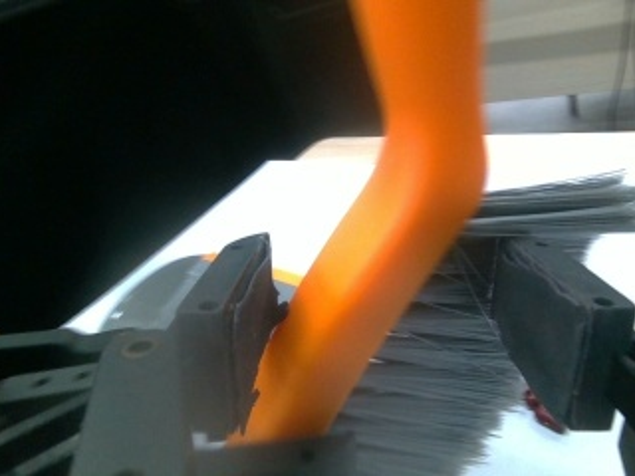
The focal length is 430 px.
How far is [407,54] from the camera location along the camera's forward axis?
7.7 centimetres

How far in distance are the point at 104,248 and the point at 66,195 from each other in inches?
5.13

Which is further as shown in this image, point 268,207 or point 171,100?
point 171,100

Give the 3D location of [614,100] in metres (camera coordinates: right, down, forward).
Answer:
(0.864, -0.402, 1.192)

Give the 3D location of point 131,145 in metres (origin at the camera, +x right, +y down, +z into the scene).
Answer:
(-0.398, -0.199, 0.955)

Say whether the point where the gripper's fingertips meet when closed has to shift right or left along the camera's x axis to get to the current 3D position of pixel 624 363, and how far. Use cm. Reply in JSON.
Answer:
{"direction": "right", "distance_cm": 3.4}

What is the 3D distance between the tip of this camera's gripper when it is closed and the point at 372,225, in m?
0.027

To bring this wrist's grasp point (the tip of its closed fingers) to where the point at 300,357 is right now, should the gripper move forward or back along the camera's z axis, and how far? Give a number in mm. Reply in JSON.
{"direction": "back", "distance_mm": 20}

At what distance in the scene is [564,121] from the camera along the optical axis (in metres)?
1.525

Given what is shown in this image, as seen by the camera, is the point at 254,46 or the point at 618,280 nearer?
the point at 618,280

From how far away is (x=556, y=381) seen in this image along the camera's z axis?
77mm

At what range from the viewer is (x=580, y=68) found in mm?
1180

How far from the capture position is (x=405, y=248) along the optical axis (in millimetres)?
85

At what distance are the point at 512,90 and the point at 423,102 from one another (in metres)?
1.464

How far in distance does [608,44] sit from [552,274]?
54.03 inches

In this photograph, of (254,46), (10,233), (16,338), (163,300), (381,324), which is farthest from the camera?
(254,46)

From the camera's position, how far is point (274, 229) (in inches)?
17.59

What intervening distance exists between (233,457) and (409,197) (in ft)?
0.180

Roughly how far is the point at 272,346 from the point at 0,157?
0.966 metres

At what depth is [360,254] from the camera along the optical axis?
0.087m

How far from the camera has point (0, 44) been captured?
840 millimetres

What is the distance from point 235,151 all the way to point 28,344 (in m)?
0.991

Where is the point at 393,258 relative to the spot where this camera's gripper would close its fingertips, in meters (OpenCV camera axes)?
(-0.001, -0.002, -0.026)

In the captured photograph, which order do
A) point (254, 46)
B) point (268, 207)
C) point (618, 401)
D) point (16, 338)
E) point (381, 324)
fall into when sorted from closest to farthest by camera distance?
point (618, 401) → point (381, 324) → point (16, 338) → point (268, 207) → point (254, 46)

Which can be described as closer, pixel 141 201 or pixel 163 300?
pixel 163 300

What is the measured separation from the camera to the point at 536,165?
1.267 ft

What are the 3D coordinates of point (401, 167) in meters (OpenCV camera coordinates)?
(0.017, -0.014, 0.084)
